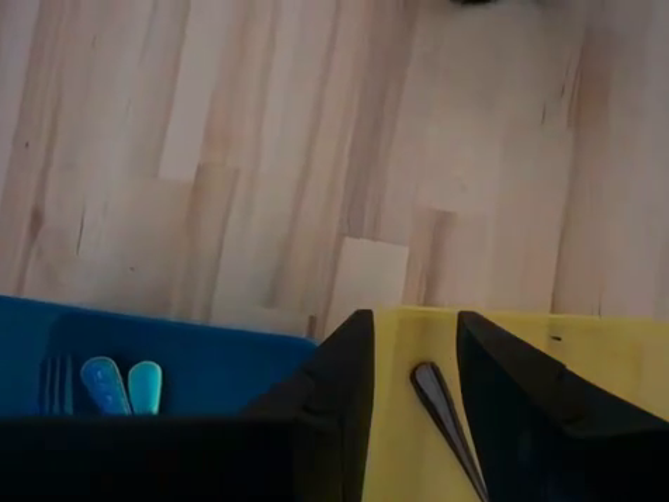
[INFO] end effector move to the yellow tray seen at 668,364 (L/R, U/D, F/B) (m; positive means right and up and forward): (0.168, -0.105, 0.148)
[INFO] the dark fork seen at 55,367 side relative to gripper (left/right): left
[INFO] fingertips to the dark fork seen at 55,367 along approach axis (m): 0.130
